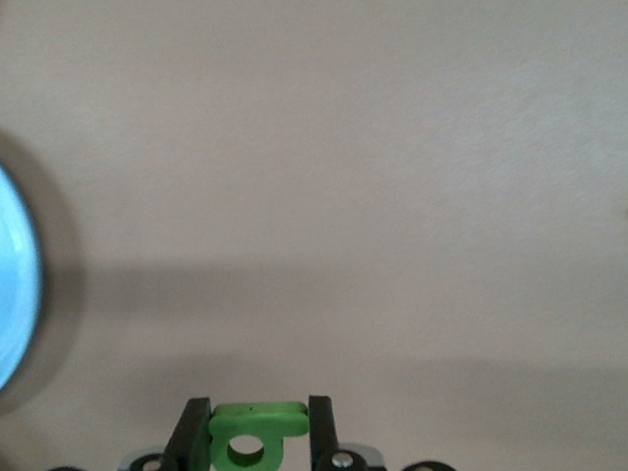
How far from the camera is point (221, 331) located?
28.0 cm

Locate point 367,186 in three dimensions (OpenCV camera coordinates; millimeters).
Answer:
(29, -27, 270)

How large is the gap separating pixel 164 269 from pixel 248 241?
0.177ft

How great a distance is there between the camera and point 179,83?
0.900 feet

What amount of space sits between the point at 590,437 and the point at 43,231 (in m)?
0.341

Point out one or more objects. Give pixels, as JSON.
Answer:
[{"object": "green letter", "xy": [253, 442]}]

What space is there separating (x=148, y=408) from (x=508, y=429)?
21.3 cm

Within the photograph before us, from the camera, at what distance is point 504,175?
0.870 ft

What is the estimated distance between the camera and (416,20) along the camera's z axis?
0.264 meters

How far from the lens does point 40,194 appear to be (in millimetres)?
283

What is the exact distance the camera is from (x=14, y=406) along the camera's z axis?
0.957 feet

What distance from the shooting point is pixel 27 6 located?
0.911 feet

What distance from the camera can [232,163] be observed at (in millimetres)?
275

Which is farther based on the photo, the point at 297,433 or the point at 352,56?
the point at 352,56

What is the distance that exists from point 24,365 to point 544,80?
35.0 centimetres

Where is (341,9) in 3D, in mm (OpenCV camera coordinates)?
(15, -125, 266)

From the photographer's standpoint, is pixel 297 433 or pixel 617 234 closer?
pixel 297 433
